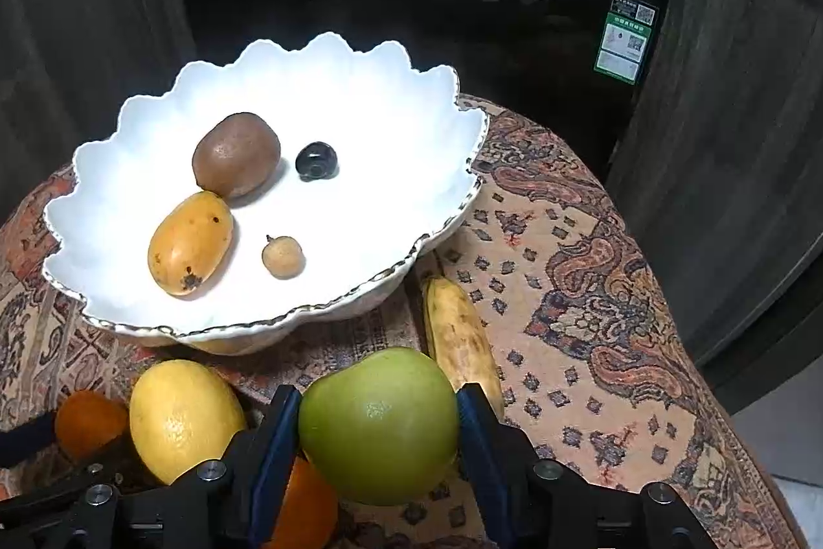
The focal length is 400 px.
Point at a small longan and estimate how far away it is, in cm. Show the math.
Pixel: (282, 257)
Opposite edges: (261, 257), (305, 257)
Apparent size = 305 - 261 = 44 px
Actual size ≈ 2.5 cm
Depth = focal length * actual size / apparent size = 400 * 2.5 / 44 = 22.7 cm
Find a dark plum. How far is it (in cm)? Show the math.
Pixel: (316, 160)
Opposite edges: (295, 163), (338, 158)
Apparent size = sqrt((338 - 295)^2 + (163 - 158)^2) = 43 px
Actual size ≈ 3.0 cm
Depth = focal length * actual size / apparent size = 400 * 3.0 / 43 = 27.9 cm
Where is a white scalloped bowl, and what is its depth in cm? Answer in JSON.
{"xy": [373, 115], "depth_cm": 28.6}
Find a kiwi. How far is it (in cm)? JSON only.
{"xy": [237, 155], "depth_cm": 23.7}
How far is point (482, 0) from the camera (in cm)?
30.7
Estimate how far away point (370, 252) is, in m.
0.23
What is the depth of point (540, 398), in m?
0.18
